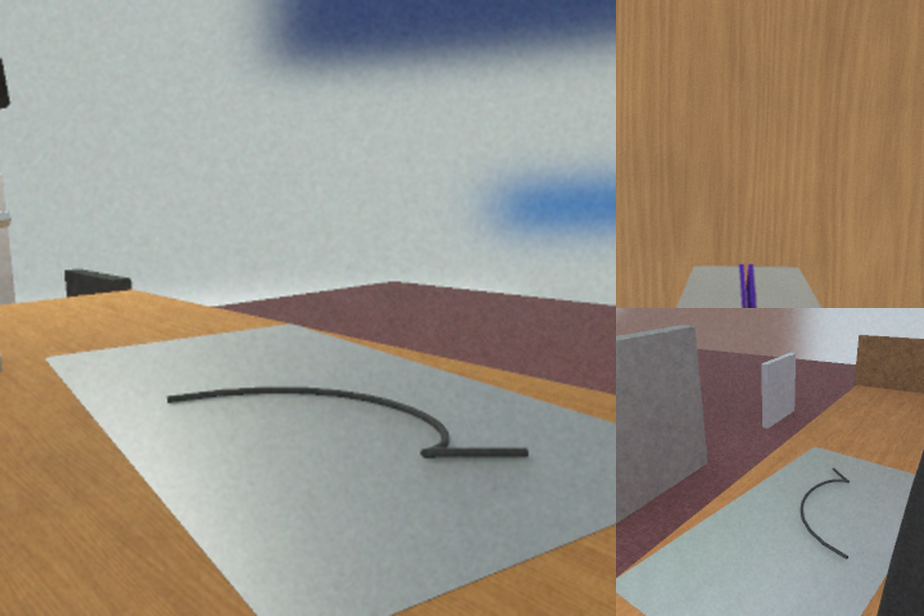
what is distance of the spot at pixel (800, 12) to the camera
Answer:
It's 228 millimeters away.
what is distance between the spot at pixel (625, 230) and the spot at pixel (800, 12)
Answer:
That's roughly 102 millimeters.
Could you estimate how far the spot at pixel (625, 230) is from the camera?
Answer:
It's roughly 251 millimeters from the lens.
